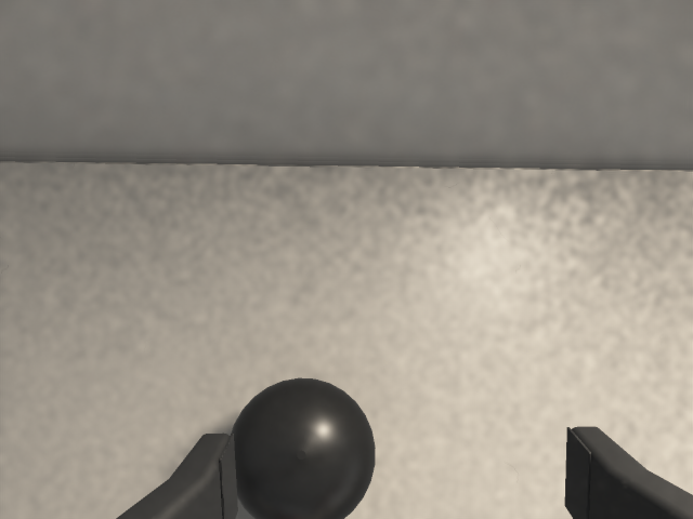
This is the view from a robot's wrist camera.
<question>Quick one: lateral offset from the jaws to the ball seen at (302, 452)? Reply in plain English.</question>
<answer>The left-right offset of the ball seen at (302, 452) with respect to the end effector is 3.3 cm to the left.</answer>
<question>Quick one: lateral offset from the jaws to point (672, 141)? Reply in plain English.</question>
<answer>The left-right offset of point (672, 141) with respect to the end effector is 17.2 cm to the right.</answer>
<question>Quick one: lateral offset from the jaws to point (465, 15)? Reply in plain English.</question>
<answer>The left-right offset of point (465, 15) with respect to the end effector is 3.2 cm to the right.</answer>
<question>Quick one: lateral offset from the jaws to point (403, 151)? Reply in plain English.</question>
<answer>The left-right offset of point (403, 151) with respect to the end effector is 1.6 cm to the right.</answer>
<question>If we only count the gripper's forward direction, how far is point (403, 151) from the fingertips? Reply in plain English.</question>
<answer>Only counting the approach direction, point (403, 151) is forward of the fingertip plane by 19.9 cm.</answer>
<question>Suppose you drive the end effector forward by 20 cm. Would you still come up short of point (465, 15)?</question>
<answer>No.</answer>
